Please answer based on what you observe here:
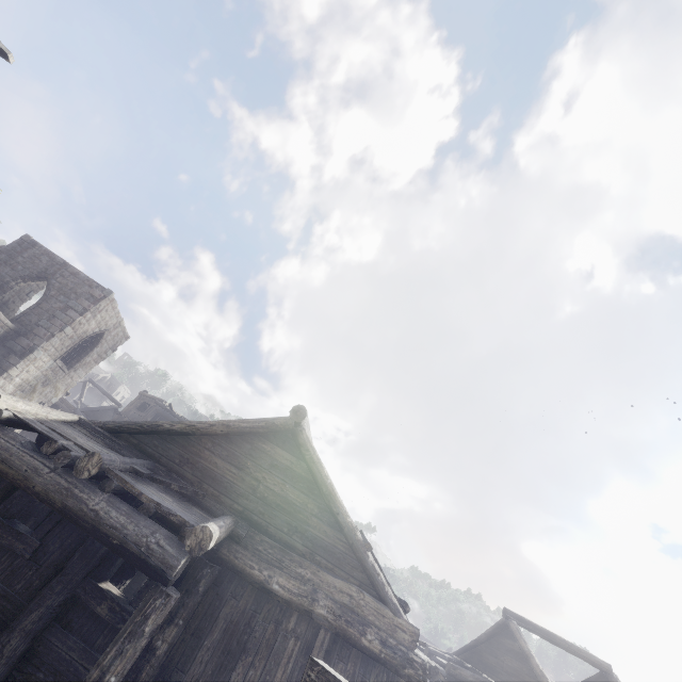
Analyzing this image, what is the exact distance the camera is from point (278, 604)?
685 cm

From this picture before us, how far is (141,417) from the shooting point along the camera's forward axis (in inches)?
1280

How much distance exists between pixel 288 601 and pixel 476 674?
15.7 meters

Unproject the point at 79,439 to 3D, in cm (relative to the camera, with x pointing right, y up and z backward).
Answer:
(-511, -193, -666)

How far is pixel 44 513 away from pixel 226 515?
200 inches

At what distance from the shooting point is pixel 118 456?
21.1 feet

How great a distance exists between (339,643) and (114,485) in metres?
5.23

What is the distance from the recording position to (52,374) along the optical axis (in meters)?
20.0

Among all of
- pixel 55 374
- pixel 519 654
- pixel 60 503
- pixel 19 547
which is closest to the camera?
pixel 60 503

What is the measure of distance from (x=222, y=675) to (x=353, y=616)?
8.34 feet

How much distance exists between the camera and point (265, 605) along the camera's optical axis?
681 cm

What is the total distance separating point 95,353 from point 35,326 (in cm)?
474

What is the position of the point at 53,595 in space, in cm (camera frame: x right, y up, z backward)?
(-510, -451, -605)

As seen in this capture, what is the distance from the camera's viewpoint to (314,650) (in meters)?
6.48

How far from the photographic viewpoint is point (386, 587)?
289 inches

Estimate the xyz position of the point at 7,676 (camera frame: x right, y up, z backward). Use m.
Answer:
(-5.47, -5.50, -5.60)

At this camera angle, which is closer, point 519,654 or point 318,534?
point 318,534

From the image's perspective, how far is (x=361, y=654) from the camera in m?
6.65

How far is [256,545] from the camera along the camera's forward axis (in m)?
7.37

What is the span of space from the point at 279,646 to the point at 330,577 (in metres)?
1.45

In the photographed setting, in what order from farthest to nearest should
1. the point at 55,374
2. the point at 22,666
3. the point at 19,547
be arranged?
1. the point at 55,374
2. the point at 19,547
3. the point at 22,666

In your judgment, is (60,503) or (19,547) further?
(19,547)

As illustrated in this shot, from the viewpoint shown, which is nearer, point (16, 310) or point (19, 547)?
point (19, 547)
